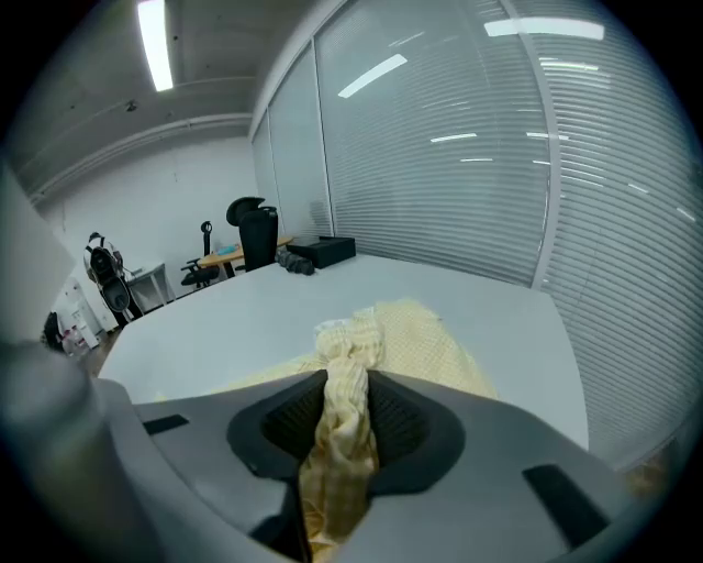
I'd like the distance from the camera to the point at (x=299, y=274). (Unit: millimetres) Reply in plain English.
The distance from the camera to the point at (x=299, y=274) comes out to 557 mm.

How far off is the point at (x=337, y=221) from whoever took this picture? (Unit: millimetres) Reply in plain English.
The point at (x=337, y=221) lies at roughly 992 mm from the camera.

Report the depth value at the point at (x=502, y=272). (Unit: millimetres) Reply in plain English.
The camera depth at the point at (x=502, y=272) is 407 mm.

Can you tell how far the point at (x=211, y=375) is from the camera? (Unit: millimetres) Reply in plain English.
From where the picture was taken, the point at (x=211, y=375) is about 186 mm away.

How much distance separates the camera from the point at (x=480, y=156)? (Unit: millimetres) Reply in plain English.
Seen from the camera, the point at (x=480, y=156) lies at a depth of 336 mm.

